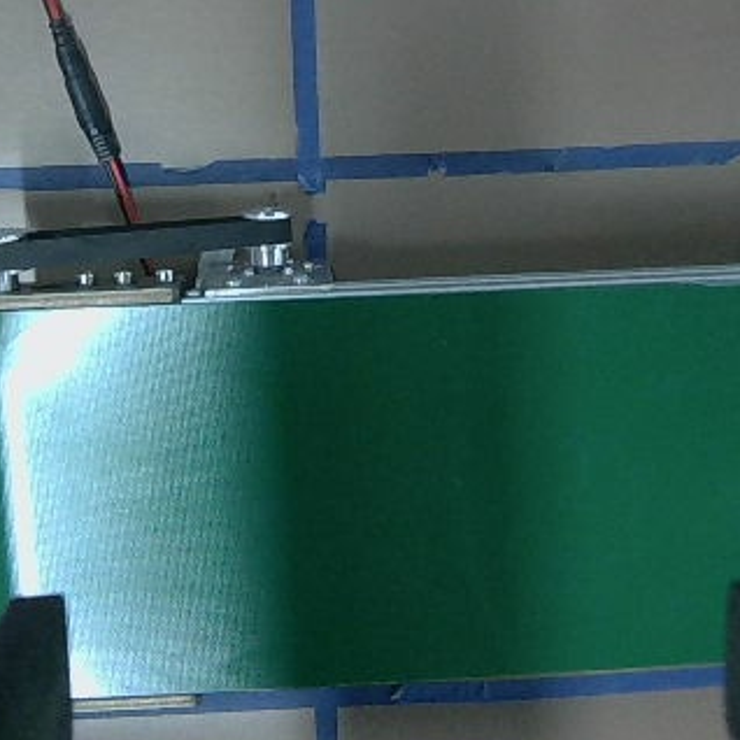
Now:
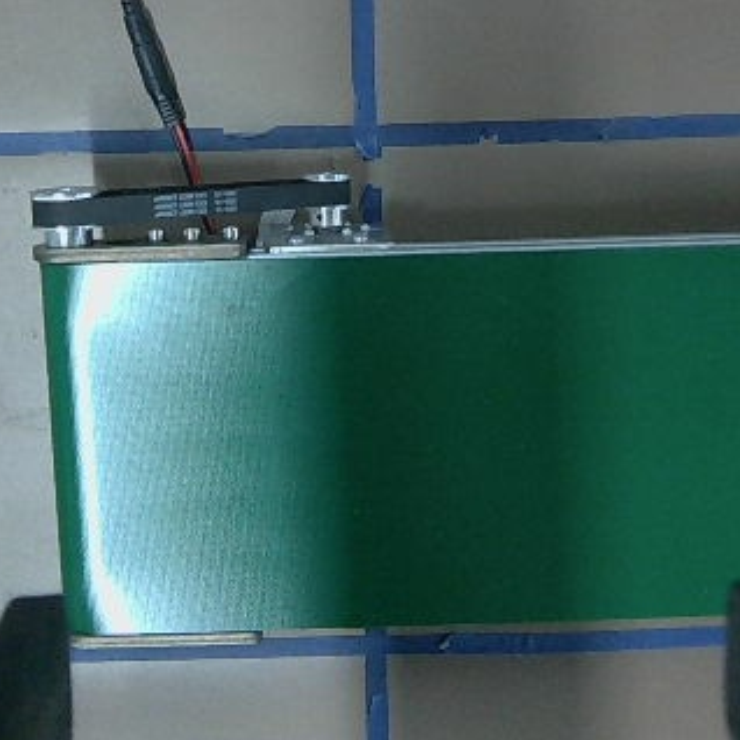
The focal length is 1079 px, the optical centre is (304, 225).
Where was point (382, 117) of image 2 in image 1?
[326, 150]
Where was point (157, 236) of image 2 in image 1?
[86, 280]
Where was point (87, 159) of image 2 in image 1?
[18, 197]
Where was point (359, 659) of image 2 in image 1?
[308, 712]
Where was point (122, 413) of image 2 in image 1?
[52, 466]
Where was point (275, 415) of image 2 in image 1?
[215, 466]
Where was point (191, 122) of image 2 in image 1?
[127, 156]
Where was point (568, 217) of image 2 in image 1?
[521, 251]
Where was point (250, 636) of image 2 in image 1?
[188, 698]
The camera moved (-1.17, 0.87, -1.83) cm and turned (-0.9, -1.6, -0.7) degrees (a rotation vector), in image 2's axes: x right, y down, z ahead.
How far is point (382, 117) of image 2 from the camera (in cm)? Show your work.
In image 1: (326, 150)
Lens distortion: small
With the camera's turn undone = (326, 150) rotated by (0.9, 1.6, 0.7) degrees = (357, 133)
Shift in x = 357 - 382 = -25 px
Pixels from centre = 357 - 304 = 53 px
Depth = (focal length * move right - pixels from centre * move ahead) / shift = (1079 * (-1.17) - 53 * (-1.83)) / (-25) = (-1262.43 - (-96.99)) / (-25) = -1165.44 / (-25) = 46.6 cm
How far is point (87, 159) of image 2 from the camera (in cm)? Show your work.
In image 1: (18, 197)
Lens distortion: small
With the camera's turn undone = (18, 197) rotated by (0.9, 1.6, 0.7) degrees = (50, 177)
Shift in x = 50 - 87 = -37 px
Pixels from centre = 50 - 304 = -254 px
Depth = (focal length * move right - pixels from centre * move ahead) / shift = (1079 * (-1.17) - (-254) * (-1.83)) / (-37) = (-1262.43 - 464.82) / (-37) = -1727.25 / (-37) = 46.7 cm
